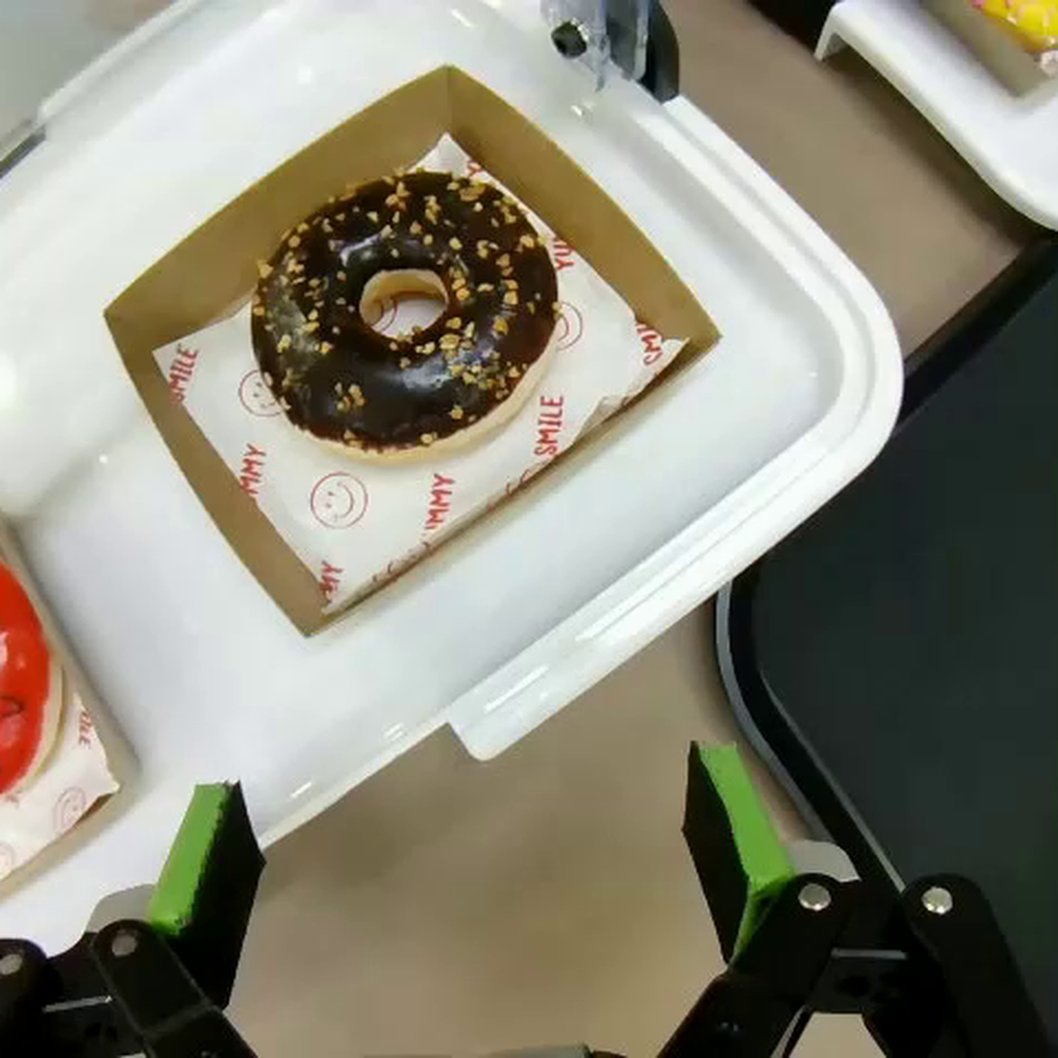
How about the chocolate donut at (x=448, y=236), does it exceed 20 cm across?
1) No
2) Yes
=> 1) No
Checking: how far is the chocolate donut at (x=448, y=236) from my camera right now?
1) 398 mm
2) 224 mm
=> 2) 224 mm
